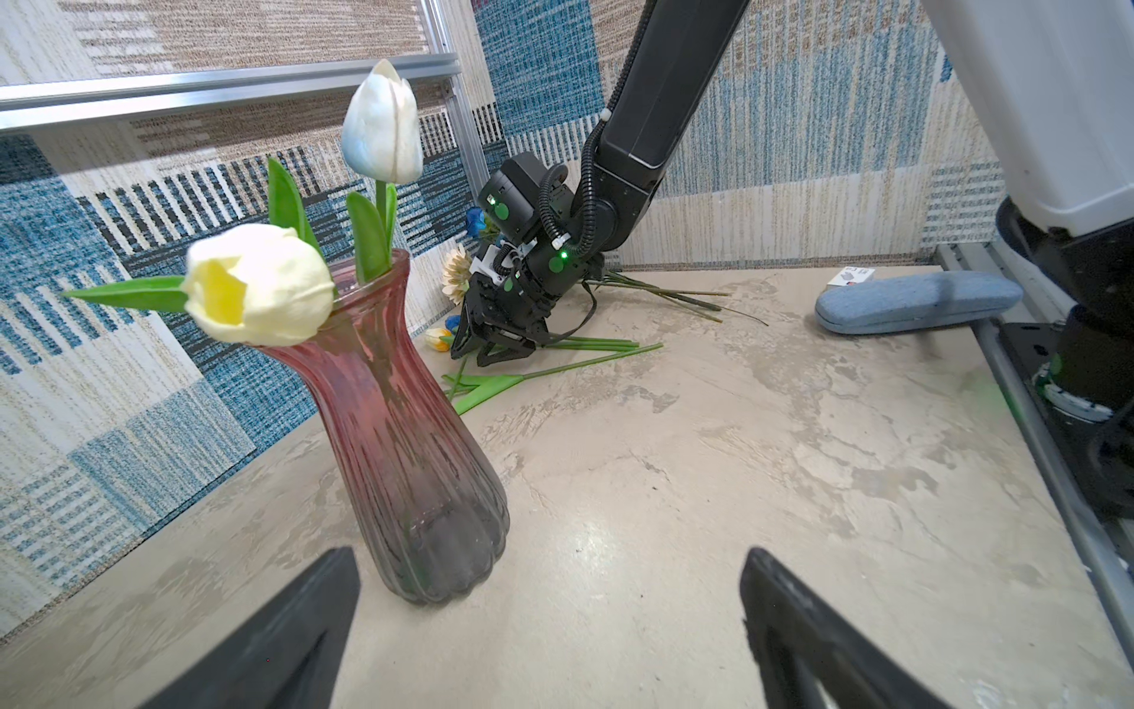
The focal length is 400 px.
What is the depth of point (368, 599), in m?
0.30
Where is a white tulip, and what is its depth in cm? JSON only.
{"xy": [257, 284], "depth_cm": 11.2}
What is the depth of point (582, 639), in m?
0.24
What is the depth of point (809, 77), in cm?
50.3
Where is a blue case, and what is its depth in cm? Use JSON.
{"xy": [919, 301], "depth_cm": 38.2}
